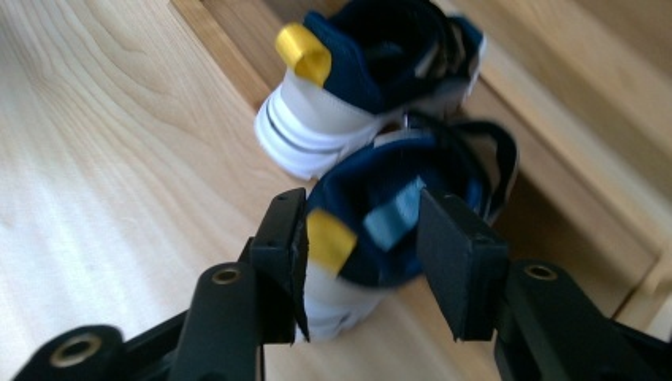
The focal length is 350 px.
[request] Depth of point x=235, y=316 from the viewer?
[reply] 5.7 cm.
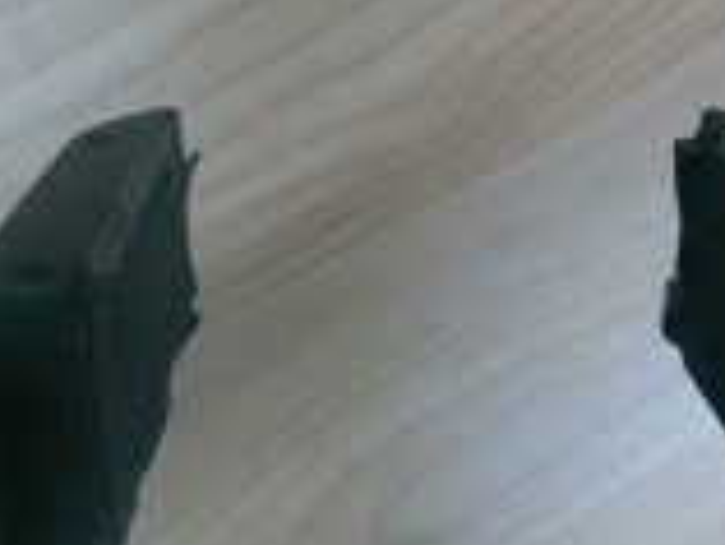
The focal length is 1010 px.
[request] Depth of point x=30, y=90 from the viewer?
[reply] 17.4 cm.
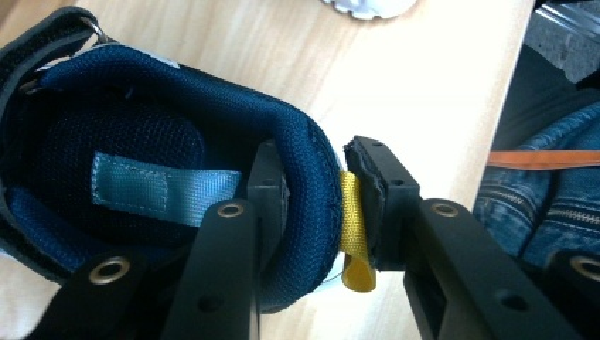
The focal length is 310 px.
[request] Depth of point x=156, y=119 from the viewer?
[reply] 12.5 cm.
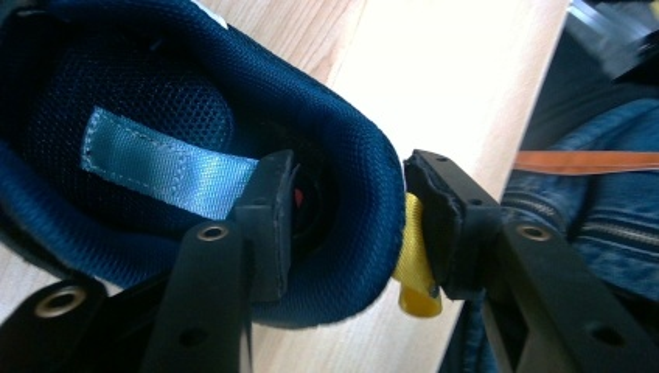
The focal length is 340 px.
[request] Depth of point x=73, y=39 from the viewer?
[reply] 11.0 cm.
